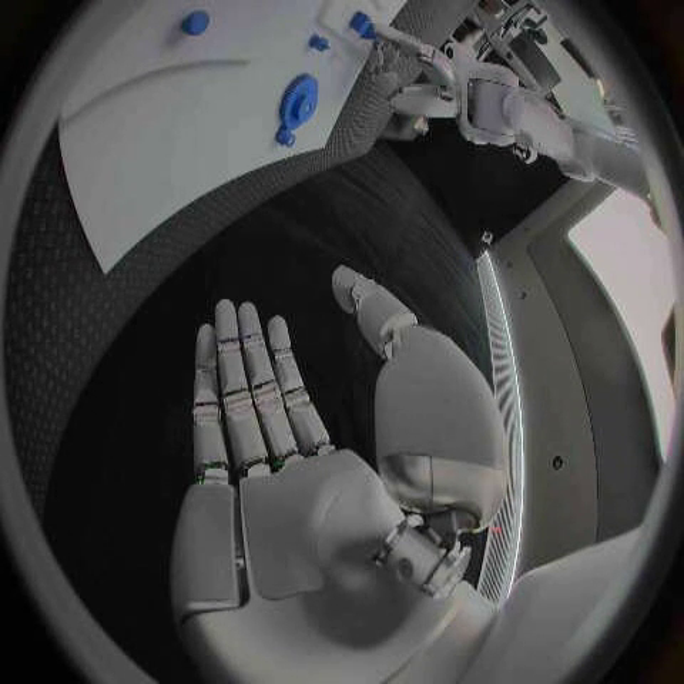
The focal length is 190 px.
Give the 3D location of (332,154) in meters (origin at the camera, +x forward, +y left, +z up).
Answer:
(0.386, 0.008, 0.364)

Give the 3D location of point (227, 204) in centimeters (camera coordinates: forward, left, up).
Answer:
(20.5, 14.3, 14.4)

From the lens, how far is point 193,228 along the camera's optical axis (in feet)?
0.573

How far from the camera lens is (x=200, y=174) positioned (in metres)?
0.129

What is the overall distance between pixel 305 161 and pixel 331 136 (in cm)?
7.7

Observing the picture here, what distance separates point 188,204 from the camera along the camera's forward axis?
147 mm

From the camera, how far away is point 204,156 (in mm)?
119

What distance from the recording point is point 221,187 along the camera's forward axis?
0.176m

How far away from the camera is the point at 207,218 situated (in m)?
0.187

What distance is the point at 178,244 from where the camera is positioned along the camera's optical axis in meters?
0.166

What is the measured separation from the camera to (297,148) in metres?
0.244

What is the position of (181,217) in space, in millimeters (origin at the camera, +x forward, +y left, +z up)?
(147, 162, 105)

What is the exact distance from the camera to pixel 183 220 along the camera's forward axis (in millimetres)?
152
